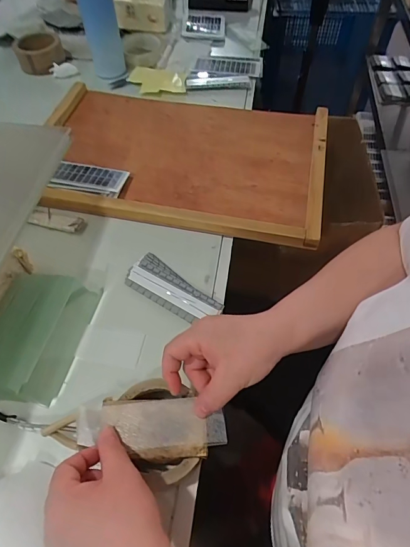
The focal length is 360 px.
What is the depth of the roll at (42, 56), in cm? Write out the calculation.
Opposite edges: (14, 53), (65, 53)
Physical size: about 10.7 cm
Size in pixels = 65 - 14 = 51 px
Distance from the camera = focal length * physical size / size in pixels = 360 * 10.7 / 51 = 75.5 cm
